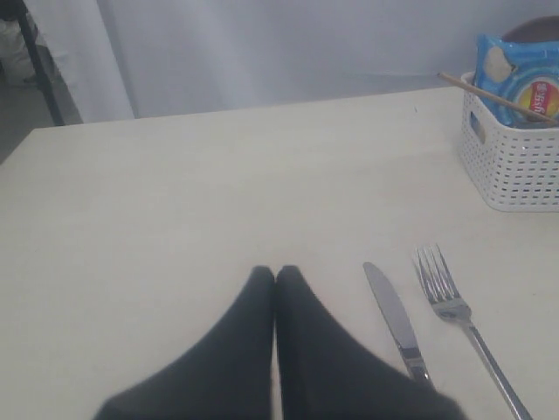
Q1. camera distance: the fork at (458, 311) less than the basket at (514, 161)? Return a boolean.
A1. True

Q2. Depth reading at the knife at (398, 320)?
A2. Approximately 320 mm.

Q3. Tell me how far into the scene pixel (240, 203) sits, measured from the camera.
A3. Close to 472 mm.

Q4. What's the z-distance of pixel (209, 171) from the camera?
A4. Its depth is about 535 mm.

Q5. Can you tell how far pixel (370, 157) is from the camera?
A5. Depth: 525 mm.

